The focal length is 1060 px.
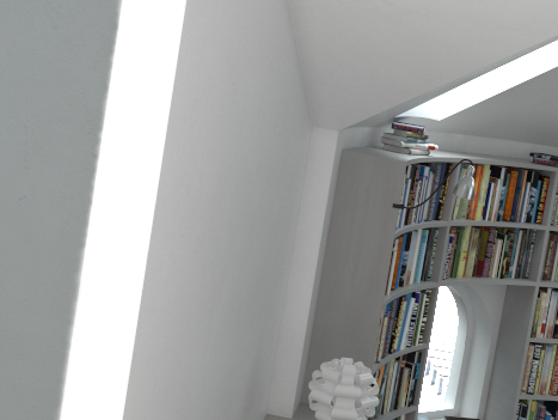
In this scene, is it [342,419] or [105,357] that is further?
[342,419]

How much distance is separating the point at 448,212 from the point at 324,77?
201 centimetres

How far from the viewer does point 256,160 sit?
12.9ft

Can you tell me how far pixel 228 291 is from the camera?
3.89 metres

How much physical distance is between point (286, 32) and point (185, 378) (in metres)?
1.39

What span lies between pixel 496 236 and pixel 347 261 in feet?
5.56

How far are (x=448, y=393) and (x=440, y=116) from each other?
11.8 meters

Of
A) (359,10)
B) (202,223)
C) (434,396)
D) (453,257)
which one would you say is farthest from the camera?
(434,396)

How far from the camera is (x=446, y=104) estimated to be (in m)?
6.41

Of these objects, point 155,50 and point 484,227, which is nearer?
point 155,50

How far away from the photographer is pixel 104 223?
2750mm

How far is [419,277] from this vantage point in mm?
6333

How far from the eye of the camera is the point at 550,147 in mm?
7158

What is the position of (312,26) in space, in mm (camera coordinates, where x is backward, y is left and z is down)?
(-4151, -131, -721)

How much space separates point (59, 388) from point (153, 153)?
653mm

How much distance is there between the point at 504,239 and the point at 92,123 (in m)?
4.55

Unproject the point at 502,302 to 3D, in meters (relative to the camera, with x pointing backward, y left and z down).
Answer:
(-7.27, -1.55, 0.64)

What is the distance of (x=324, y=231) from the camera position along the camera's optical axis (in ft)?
17.8

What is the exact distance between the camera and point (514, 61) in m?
6.15

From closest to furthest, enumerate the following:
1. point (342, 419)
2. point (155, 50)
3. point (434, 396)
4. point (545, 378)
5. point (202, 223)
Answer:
point (155, 50) → point (202, 223) → point (342, 419) → point (545, 378) → point (434, 396)

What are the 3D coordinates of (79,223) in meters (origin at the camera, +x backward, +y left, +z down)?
(-2.76, 0.50, 0.03)

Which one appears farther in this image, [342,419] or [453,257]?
[453,257]

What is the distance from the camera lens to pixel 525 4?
3.58 meters
